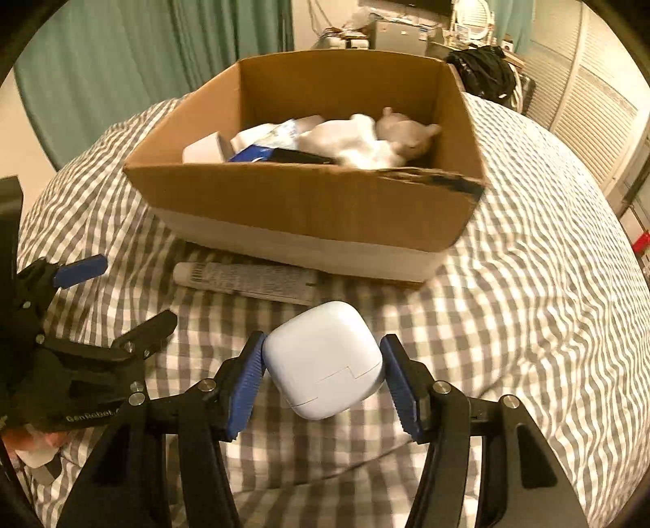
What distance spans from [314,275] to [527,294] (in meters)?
0.183

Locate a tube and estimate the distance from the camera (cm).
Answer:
[248,280], 18.2 cm

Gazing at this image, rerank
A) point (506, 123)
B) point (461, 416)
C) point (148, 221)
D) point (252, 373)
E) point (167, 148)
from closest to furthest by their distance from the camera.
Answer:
point (461, 416) → point (252, 373) → point (167, 148) → point (148, 221) → point (506, 123)

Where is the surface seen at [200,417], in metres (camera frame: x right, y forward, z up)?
(-0.039, 0.060, -0.046)

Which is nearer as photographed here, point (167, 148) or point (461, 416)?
point (461, 416)

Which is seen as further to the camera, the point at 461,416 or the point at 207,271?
the point at 207,271

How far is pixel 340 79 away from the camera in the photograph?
0.701ft

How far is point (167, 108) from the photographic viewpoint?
344mm

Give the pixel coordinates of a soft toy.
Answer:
(390,138)

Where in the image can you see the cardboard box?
(309, 203)

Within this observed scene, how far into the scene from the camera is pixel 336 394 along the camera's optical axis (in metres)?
0.099

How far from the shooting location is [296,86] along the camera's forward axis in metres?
0.232

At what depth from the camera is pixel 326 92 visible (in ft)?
0.765

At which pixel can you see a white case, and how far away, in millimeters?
(325, 360), 102 millimeters

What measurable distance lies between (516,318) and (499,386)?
57 mm

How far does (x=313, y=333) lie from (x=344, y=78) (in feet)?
0.854

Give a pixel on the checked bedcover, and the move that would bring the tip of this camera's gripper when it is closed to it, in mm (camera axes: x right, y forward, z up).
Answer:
[528, 284], offset (178, 35, 24)

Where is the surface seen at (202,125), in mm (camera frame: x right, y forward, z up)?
(-116, 187, 138)

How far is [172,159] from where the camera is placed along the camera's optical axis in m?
0.163

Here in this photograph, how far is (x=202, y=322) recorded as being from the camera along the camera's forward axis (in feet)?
0.570

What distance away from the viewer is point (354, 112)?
246 millimetres

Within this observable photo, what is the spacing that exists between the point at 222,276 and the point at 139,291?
0.093 meters
